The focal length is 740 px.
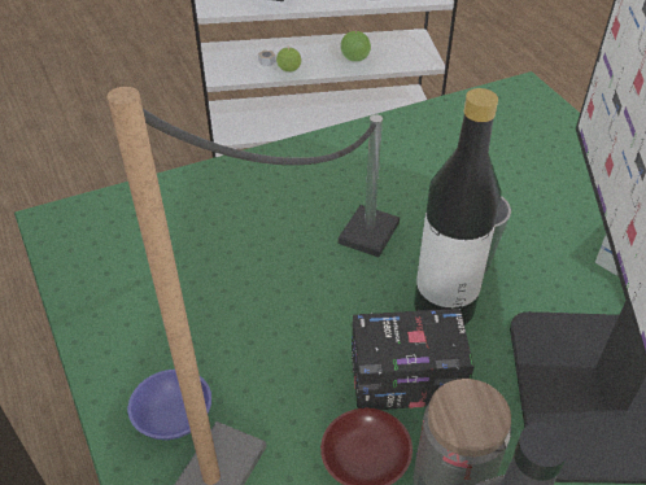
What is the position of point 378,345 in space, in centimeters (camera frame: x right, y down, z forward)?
(5.7, 10.8, 77.1)

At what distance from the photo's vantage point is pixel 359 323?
0.791 meters

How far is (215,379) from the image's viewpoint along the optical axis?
32.61 inches

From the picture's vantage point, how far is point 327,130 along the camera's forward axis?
1.147 m

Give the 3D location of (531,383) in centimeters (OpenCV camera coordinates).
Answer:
(23.1, 15.7, 80.7)

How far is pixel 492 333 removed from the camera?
2.850 ft

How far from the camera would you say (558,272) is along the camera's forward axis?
93.7 centimetres

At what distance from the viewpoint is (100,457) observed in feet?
2.508

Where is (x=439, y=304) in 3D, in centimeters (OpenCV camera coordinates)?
(13.3, 7.1, 84.6)

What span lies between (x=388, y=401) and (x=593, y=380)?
0.772 ft

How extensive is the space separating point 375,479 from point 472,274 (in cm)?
24.3

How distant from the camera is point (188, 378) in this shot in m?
0.598

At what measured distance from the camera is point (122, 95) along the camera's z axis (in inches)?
16.56

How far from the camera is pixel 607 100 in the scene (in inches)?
31.10
